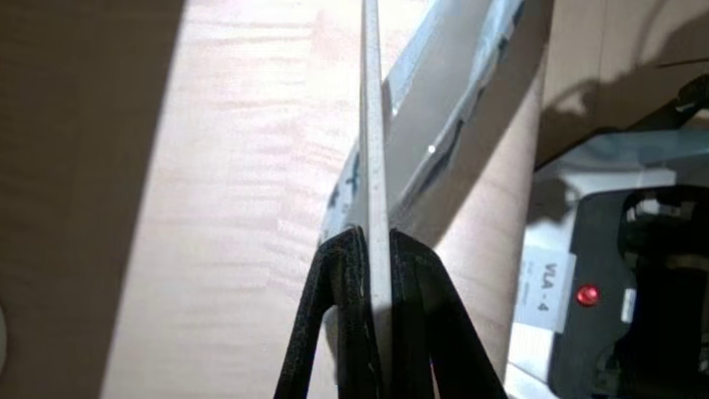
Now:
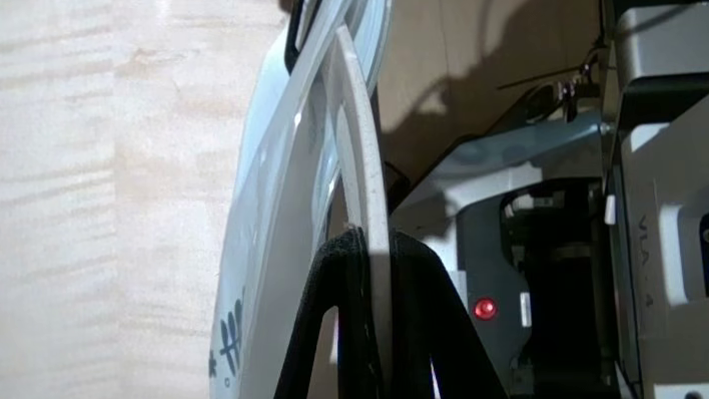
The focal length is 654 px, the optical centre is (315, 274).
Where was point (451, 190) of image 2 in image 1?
[575, 178]
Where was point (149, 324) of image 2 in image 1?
[316, 161]
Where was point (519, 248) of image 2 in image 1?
[632, 254]
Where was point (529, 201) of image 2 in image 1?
[654, 206]
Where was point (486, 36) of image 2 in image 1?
[645, 46]
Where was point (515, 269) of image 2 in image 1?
[626, 266]
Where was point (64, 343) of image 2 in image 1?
[241, 163]
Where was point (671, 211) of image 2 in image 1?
out of view
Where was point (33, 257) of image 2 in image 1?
[231, 89]
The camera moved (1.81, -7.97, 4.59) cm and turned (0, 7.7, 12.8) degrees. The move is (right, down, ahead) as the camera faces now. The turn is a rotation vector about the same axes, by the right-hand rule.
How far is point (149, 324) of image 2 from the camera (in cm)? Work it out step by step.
Same point in image 1: (316, 161)
Lens distortion: small
Without the rotation = (316, 161) rotated by (0, -7.7, -12.8) degrees = (203, 172)
Shift in y = 172 - 324 = -152 px
Pixels from centre = 172 - 274 = -102 px
Depth = (focal length × move down - pixels from centre × move ahead) / shift = (654 × (-7.97) - (-102) × 4.59) / (-152) = (-5212.38 - (-468.18)) / (-152) = -4744.2 / (-152) = 31.2 cm
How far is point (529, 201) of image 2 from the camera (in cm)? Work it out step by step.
Same point in image 1: (654, 206)
Lens distortion: small
Without the rotation = (654, 206) rotated by (0, -7.7, -12.8) degrees = (528, 150)
Shift in y = 150 - 201 = -51 px
Pixels from centre = 150 - 274 = -124 px
Depth = (focal length × move down - pixels from centre × move ahead) / shift = (654 × (-7.97) - (-124) × 4.59) / (-51) = (-5212.38 - (-569.16)) / (-51) = -4643.22 / (-51) = 91.0 cm
